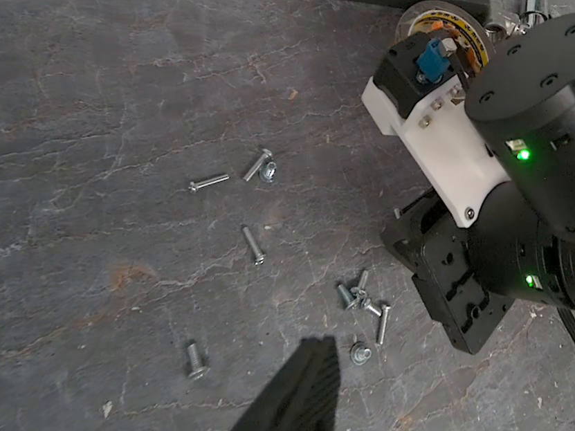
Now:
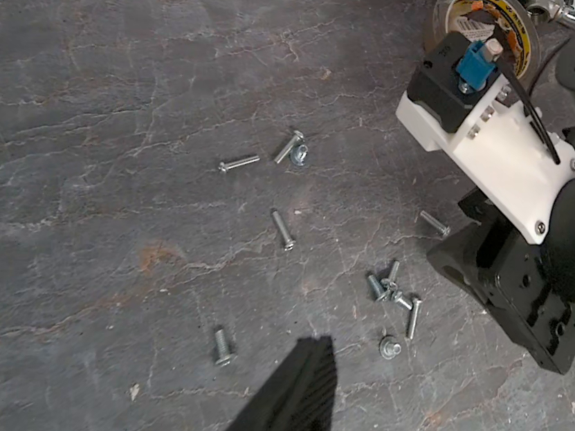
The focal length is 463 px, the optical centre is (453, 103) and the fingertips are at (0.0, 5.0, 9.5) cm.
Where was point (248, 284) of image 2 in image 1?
[220, 299]
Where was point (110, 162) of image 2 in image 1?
[80, 186]
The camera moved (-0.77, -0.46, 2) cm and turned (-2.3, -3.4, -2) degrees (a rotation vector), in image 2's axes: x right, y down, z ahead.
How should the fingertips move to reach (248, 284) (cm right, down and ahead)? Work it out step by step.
Match in image 1: (220, 299)
Lens distortion: small, but non-square pixels can throw off triangulation
Estimated depth ~ 25.8 cm
Right of the camera ~ -11.4 cm
Down from the camera ~ 9.5 cm
Offset = (right, down, depth) - fingertips = (-11.4, 9.5, 25.8) - (0.0, 5.0, 9.5) = (-11.4, 4.5, 16.3) cm
Between the fingers? no
